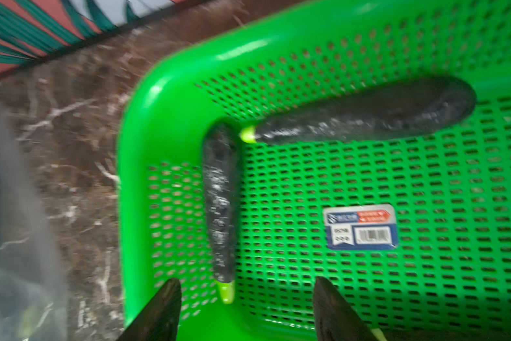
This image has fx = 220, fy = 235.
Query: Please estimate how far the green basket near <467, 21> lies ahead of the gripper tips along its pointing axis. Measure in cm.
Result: Along the tool axis, the green basket near <467, 21> sits beyond the tool tip by 7.4 cm.
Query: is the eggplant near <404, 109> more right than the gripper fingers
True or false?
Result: true
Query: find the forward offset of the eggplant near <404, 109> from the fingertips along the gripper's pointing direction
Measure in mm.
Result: Along where the gripper points, the separation between its tips and the eggplant near <404, 109> is 90 mm.
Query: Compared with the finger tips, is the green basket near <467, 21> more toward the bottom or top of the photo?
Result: The green basket near <467, 21> is closer to the top edge than the finger tips.
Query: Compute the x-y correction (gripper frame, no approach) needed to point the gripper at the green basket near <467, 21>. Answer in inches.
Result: In the gripper frame, pointing the fingers straight at the green basket near <467, 21> calls for a shift of 4.6 in to the right and 3.9 in up.
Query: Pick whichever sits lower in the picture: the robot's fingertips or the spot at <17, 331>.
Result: In the picture, the spot at <17, 331> appears lower than the robot's fingertips.
